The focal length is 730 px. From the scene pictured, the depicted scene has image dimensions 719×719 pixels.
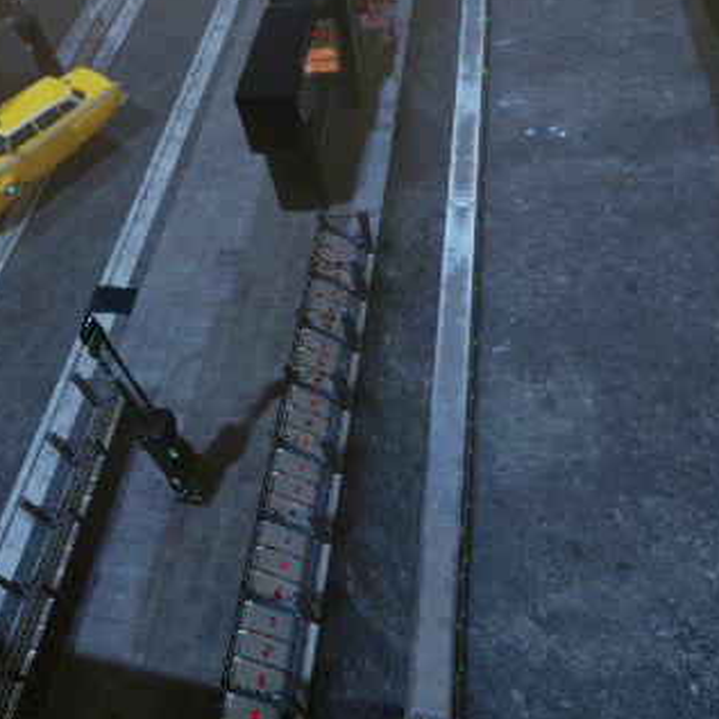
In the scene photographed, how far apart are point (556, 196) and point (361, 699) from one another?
1107cm

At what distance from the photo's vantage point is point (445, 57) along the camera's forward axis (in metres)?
19.8

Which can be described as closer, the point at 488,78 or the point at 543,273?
the point at 543,273

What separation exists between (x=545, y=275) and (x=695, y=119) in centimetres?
571

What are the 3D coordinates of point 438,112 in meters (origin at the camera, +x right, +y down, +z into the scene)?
(1.96, -6.41, 18.62)

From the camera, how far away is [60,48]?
69.4 ft

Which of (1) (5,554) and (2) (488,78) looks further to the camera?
(2) (488,78)

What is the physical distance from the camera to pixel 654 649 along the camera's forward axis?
476 inches

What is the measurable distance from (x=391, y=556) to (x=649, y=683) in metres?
3.92

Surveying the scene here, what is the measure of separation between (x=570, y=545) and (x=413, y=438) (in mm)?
3013

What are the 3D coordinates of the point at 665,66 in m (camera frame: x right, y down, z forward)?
(7.42, -7.34, 18.72)

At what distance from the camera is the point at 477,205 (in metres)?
16.1

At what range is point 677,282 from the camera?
15381 millimetres

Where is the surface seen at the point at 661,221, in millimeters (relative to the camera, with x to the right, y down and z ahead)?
(6149, -3006, 16217)

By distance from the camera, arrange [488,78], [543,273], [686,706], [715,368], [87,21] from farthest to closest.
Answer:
1. [87,21]
2. [488,78]
3. [543,273]
4. [715,368]
5. [686,706]

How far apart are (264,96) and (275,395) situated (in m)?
5.50

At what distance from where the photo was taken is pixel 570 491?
13.4 metres

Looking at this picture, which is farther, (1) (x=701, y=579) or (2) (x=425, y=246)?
(2) (x=425, y=246)

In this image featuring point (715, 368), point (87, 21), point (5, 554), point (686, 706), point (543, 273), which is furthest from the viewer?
point (87, 21)

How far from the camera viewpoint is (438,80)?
63.1ft

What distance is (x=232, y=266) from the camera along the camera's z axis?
1543cm

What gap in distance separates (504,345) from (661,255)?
3795 mm

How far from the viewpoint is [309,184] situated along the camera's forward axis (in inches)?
604
